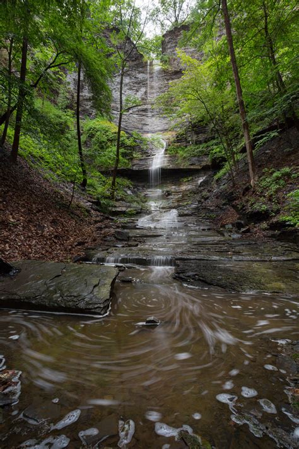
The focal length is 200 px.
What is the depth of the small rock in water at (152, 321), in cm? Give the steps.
Opposite edges: (144, 321), (160, 321)
Real span ≈ 19.5 cm
Apparent span = 160 - 144 = 16 px
Distance = focal length · real span / apparent span = 200 · 19.5 / 16 = 243.8 cm
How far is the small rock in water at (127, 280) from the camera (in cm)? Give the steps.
Opposite edges: (119, 280), (133, 280)
Real span ≈ 29.3 cm
Apparent span = 133 - 119 = 14 px
Distance = focal length · real span / apparent span = 200 · 29.3 / 14 = 418.6 cm
